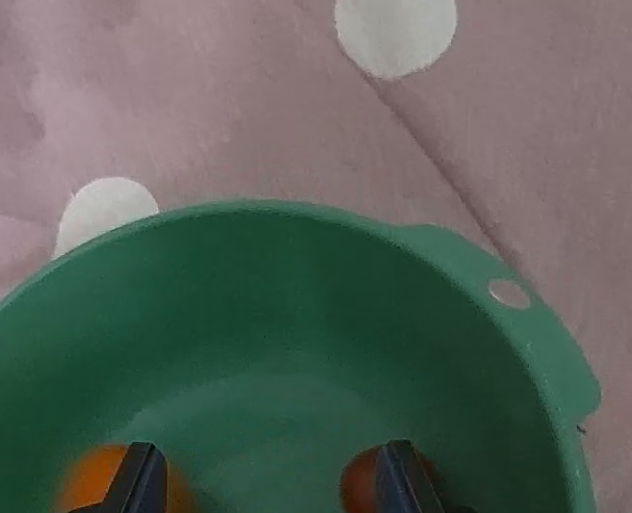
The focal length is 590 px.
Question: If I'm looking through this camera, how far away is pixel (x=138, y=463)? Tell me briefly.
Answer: The estimated depth of pixel (x=138, y=463) from the camera is 10.7 cm.

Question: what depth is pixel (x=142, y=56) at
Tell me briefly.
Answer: From where the picture was taken, pixel (x=142, y=56) is about 32.4 cm away.

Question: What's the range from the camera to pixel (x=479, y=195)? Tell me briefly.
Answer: In camera coordinates, pixel (x=479, y=195) has a depth of 26.9 cm.

